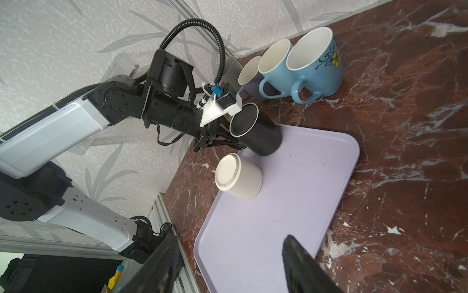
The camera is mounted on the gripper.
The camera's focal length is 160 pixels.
Input: Which direction, right or left, would the light blue mugs travel in this view if relocated farther from the gripper on the same side?
[A] left [B] right
Output: [B]
Input: Would the light blue mugs have a smaller row number than the black mug in an image array where row 0 is the top?
[A] yes [B] no
Output: [A]
Input: If objects in the photo were listed from top to bottom, which of the black mug or the light blue mugs would come earlier?
[A] the light blue mugs [B] the black mug
Output: [A]
